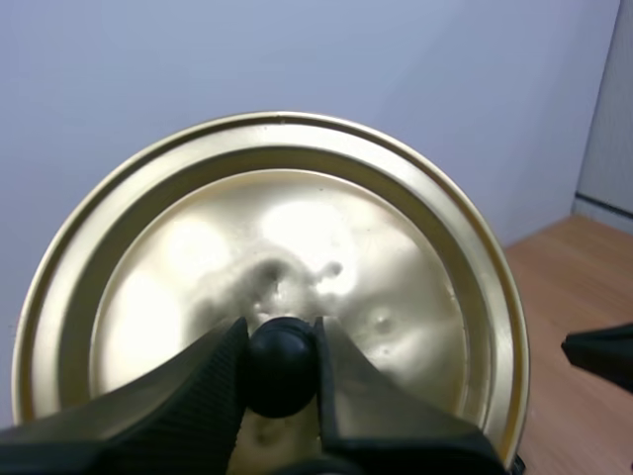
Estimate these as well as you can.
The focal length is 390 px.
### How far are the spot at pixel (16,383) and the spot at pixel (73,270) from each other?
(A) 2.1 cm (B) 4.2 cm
B

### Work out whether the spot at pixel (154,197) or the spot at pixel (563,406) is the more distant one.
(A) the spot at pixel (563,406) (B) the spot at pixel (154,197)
A

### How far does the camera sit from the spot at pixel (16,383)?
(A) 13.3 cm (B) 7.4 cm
A

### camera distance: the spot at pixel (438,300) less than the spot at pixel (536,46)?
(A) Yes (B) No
A

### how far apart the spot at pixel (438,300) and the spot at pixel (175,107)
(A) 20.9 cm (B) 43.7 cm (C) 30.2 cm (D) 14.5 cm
C

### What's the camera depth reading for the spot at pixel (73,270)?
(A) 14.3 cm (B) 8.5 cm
A

